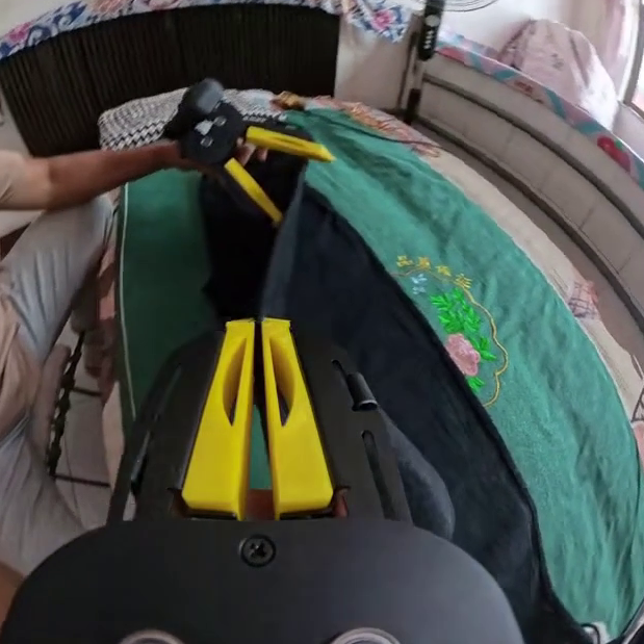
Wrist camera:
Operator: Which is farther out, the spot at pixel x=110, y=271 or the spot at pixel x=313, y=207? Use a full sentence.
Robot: Of the spot at pixel x=110, y=271 and the spot at pixel x=313, y=207, the one with the larger depth is the spot at pixel x=313, y=207.
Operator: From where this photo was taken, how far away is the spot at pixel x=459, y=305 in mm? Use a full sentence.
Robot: From the look of it, the spot at pixel x=459, y=305 is 471 millimetres from the camera.
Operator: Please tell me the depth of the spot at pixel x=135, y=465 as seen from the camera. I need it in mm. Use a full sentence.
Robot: The camera is separated from the spot at pixel x=135, y=465 by 56 millimetres.
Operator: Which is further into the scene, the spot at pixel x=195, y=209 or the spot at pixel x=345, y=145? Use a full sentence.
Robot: In terms of distance to the camera, between the spot at pixel x=195, y=209 and the spot at pixel x=345, y=145 the larger belongs to the spot at pixel x=345, y=145.
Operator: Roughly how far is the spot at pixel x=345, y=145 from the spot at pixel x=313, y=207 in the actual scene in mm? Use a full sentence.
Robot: The segment joining the spot at pixel x=345, y=145 and the spot at pixel x=313, y=207 has a length of 380 millimetres.
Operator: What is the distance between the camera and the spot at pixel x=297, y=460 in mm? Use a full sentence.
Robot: Seen from the camera, the spot at pixel x=297, y=460 lies at a depth of 66 millimetres.
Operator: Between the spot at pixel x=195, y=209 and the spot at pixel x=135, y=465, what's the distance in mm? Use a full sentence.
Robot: distance from the spot at pixel x=195, y=209 to the spot at pixel x=135, y=465 is roughly 549 millimetres
